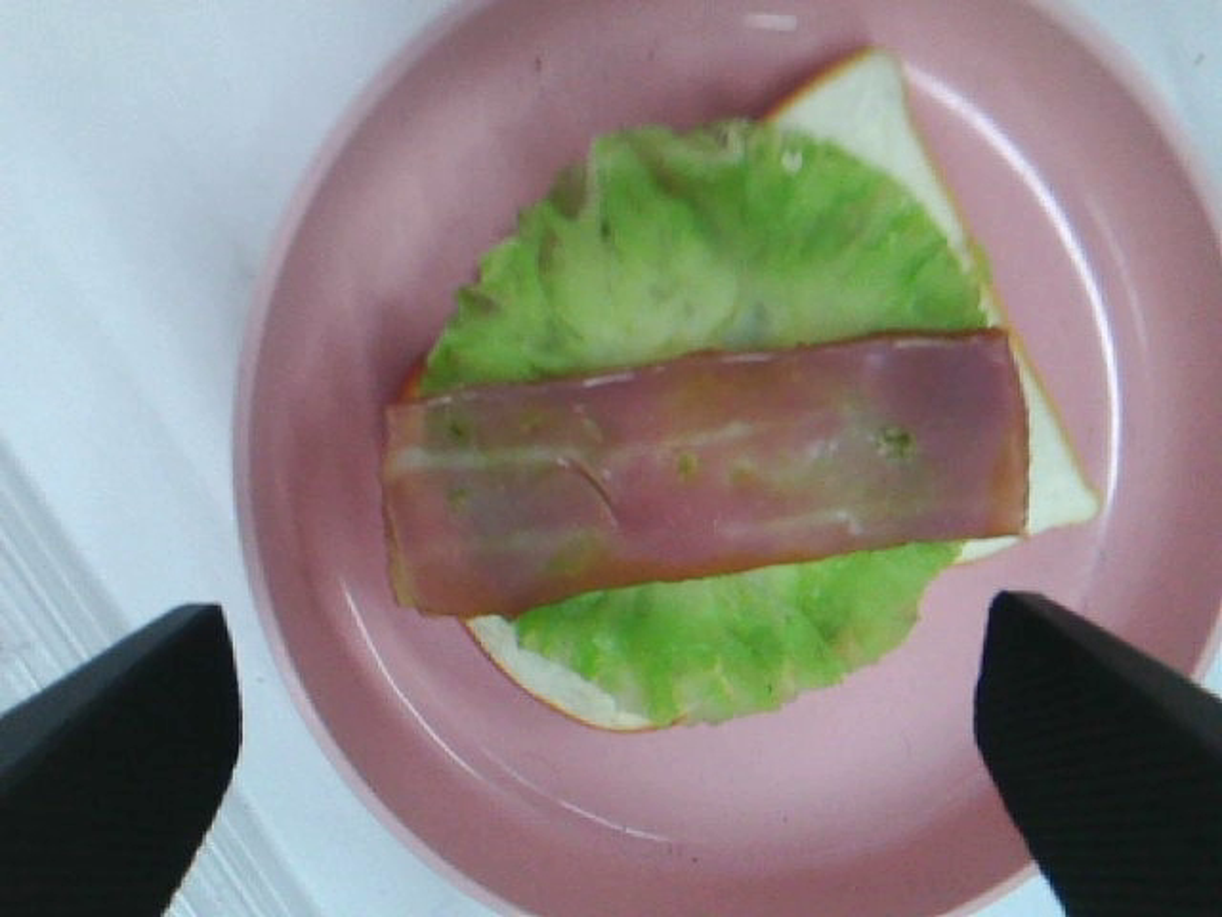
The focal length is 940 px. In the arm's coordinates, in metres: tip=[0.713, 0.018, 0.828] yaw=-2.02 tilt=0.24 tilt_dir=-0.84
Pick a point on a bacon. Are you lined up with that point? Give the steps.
Bacon: pixel (701, 463)
Spot straight below the gripper: (570, 536)
Error right in the image ≈ 0.025 m
Error up in the image ≈ 0.015 m
Image right, in the arm's axes = (cos(yaw), sin(yaw)) = (cos(-2.02), sin(-2.02)) = (-0.434, -0.901)
Image up, in the arm's axes = (-sin(yaw), cos(yaw)) = (0.901, -0.434)
Move = error right × image right + error up × image up = 0.025 × (-0.434, -0.901) + 0.015 × (0.901, -0.434) = (0.003, -0.029) m
Target = tip + move = (0.713, 0.018) + (0.003, -0.029) = (0.716, -0.011) m
Length of the move = √(0.003² + (-0.029)²) = 0.029 m
Lined up (within 0.02 m)? 0.029 ≥ 0.02, so no
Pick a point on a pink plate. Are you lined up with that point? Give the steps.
Pink plate: pixel (850, 801)
Spot straight below the gripper: (570, 536)
Error right in the image ≈ 0.071 m
Error up in the image ≈ -0.073 m
Image right, in the arm's axes = (cos(yaw), sin(yaw)) = (cos(-2.02), sin(-2.02)) = (-0.434, -0.901)
Image up, in the arm's axes = (-sin(yaw), cos(yaw)) = (0.901, -0.434)
Move = error right × image right + error up × image up = 0.071 × (-0.434, -0.901) + (-0.073) × (0.901, -0.434) = (-0.097, -0.032) m
Target = tip + move = (0.713, 0.018) + (-0.097, -0.032) = (0.616, -0.014) m
Length of the move = √((-0.097)² + (-0.032)²) = 0.102 m
Lined up (within 0.02 m)? 0.102 ≥ 0.02, so no
